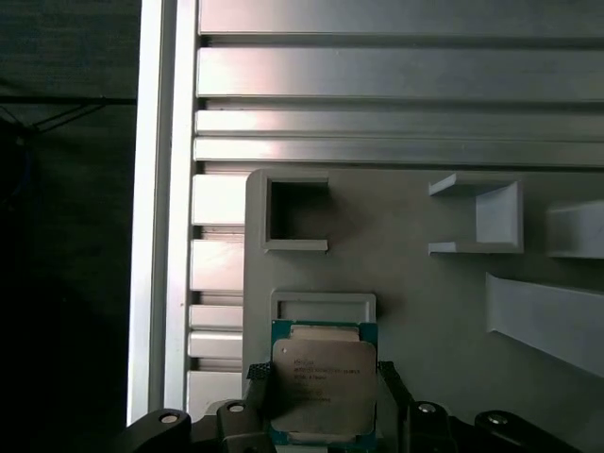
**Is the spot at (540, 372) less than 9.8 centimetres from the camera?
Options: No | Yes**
No

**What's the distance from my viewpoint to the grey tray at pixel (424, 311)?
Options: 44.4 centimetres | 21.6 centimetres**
21.6 centimetres

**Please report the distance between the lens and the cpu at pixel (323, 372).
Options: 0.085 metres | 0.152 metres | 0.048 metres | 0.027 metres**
0.152 metres

